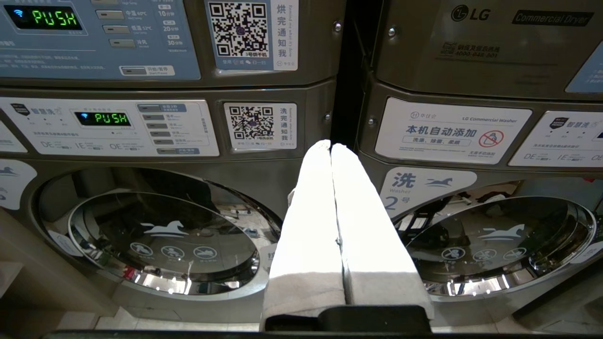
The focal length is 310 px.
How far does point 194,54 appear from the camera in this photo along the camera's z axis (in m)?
0.356

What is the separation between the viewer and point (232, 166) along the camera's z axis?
1.654ft

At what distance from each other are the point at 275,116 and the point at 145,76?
16.9cm

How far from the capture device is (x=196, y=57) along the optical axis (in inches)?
14.19

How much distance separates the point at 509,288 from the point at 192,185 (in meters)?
0.867

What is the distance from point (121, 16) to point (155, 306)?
0.955m

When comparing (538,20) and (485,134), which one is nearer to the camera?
(538,20)

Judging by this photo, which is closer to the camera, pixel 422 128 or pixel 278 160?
pixel 422 128

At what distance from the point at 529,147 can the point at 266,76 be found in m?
0.395

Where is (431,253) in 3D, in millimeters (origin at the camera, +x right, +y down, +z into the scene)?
(303, 196, 731)

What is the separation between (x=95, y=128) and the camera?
43.4cm

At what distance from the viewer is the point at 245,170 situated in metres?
0.514

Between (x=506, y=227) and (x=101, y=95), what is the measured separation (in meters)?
0.775

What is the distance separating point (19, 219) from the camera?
65.9 centimetres

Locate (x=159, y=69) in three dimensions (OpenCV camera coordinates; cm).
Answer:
(-17.2, -12.0, 36.8)

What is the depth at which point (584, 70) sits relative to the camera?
36.4cm

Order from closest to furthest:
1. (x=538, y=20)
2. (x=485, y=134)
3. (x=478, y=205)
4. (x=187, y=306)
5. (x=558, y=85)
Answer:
(x=538, y=20) → (x=558, y=85) → (x=485, y=134) → (x=478, y=205) → (x=187, y=306)

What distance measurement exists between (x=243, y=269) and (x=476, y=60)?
2.152 feet

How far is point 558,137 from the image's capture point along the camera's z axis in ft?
1.448

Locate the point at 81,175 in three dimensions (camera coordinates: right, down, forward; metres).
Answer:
(-0.385, 0.009, 0.530)

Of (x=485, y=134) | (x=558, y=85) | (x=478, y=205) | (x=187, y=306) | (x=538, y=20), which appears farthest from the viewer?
(x=187, y=306)

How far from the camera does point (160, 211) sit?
0.613 metres

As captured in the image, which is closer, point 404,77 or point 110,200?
point 404,77
